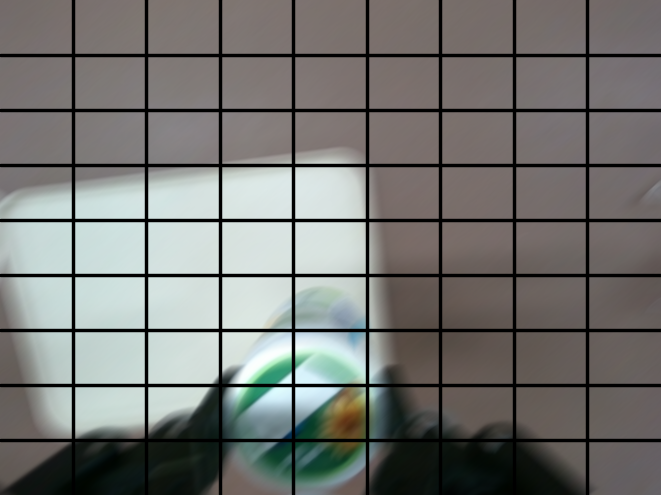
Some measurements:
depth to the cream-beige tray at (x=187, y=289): 424 mm
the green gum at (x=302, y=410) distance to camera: 130 mm
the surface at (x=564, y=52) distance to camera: 396 mm
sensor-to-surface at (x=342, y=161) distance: 406 mm
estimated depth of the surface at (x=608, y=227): 422 mm
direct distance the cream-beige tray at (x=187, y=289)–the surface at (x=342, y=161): 212 mm
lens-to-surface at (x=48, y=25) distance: 387 mm
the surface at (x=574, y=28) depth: 392 mm
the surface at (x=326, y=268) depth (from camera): 422 mm
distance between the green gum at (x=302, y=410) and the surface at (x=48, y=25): 463 mm
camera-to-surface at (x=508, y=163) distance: 411 mm
